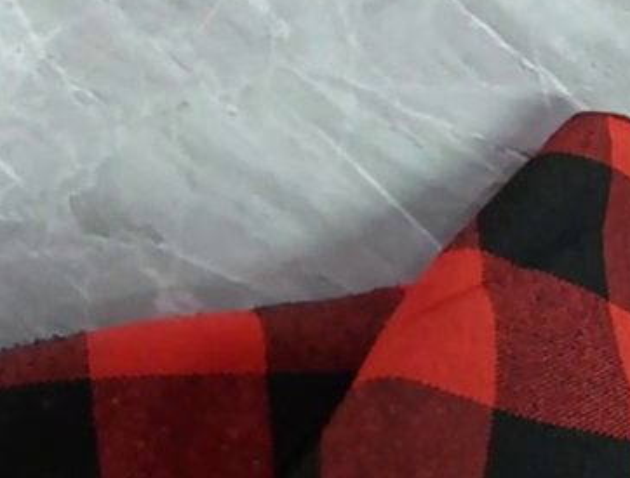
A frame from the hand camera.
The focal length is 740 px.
the spot at (x=564, y=51) depth estimate = 226 millimetres
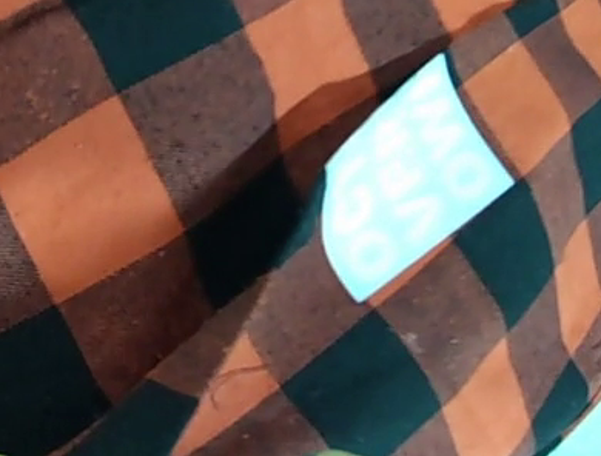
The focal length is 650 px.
the spot at (x=28, y=2) depth estimate = 149 millimetres
